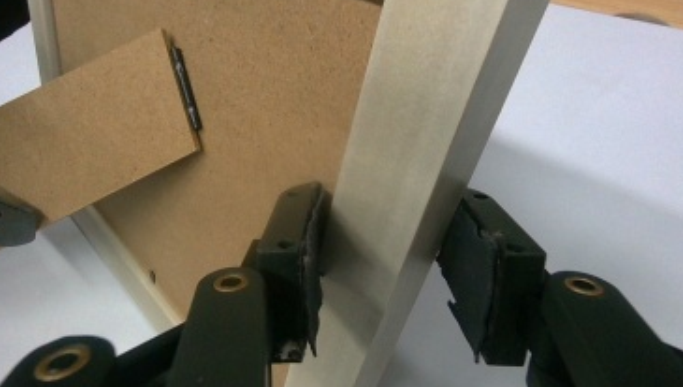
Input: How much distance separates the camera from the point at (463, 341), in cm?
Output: Around 18.2 cm.
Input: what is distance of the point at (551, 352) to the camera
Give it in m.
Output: Around 0.067 m.
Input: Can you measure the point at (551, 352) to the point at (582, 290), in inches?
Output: They're about 0.5 in apart.
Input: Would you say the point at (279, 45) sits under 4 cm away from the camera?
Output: no
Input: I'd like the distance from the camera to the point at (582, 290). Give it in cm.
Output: 6.6 cm or so.
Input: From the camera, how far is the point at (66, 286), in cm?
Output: Close to 24.8 cm.
